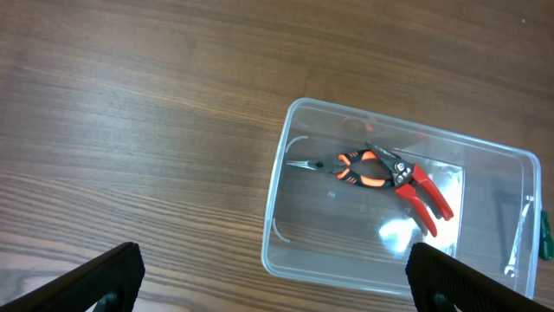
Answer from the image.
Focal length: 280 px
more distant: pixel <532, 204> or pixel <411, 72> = Pixel <411, 72>.
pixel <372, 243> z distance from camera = 15.4 in.
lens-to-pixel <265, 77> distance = 15.5 in.
